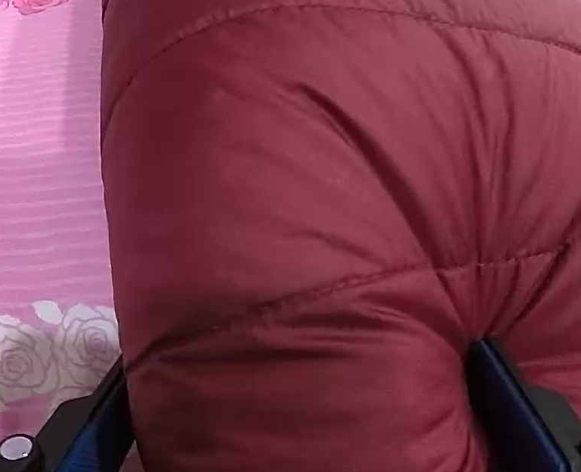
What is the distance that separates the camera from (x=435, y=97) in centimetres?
10.1

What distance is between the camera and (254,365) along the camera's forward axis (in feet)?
0.26

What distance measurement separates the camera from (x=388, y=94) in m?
0.10

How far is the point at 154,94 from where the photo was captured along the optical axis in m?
0.10

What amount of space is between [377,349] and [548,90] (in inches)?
3.57

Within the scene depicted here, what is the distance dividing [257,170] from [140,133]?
32mm

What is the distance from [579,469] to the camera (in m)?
0.06

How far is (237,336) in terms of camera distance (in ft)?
0.26

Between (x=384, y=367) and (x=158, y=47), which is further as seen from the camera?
(x=158, y=47)

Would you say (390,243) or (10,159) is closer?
(390,243)

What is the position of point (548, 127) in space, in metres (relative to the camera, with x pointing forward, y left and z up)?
(0.112, -0.070, 0.030)

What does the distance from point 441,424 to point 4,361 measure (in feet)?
0.40

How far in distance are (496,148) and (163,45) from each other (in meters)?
0.09

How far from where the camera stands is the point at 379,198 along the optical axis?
9.2 centimetres

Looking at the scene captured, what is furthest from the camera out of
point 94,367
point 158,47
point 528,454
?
point 94,367

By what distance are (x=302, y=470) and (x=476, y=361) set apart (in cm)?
4.9

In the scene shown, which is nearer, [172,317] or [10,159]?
[172,317]

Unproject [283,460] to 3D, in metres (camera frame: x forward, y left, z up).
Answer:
(0.074, 0.001, -0.038)

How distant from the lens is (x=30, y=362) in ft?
0.40

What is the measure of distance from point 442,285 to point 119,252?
0.07 m

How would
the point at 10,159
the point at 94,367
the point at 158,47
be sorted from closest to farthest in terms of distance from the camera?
1. the point at 158,47
2. the point at 94,367
3. the point at 10,159

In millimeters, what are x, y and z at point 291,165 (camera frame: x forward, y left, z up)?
(88, 0, 13)

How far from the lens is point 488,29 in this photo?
11.1cm
